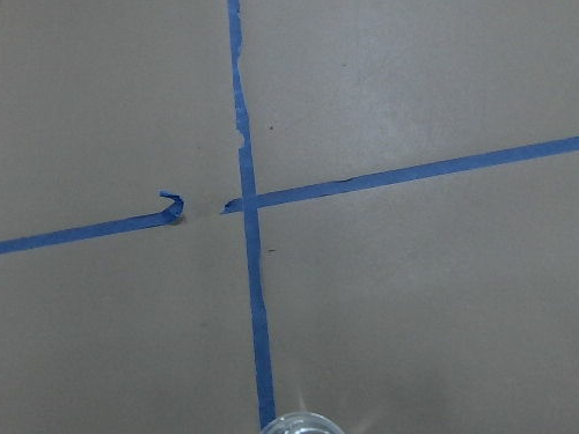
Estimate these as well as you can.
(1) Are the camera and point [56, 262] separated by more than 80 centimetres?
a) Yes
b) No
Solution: b)
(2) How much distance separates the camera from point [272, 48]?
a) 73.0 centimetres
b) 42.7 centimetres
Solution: b)
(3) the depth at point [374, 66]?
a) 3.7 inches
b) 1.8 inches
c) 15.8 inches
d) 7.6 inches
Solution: c)
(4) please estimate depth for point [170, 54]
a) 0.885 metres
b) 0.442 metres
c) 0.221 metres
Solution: b)
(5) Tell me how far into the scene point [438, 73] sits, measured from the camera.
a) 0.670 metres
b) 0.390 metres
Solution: b)
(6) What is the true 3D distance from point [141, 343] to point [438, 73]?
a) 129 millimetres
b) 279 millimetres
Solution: b)
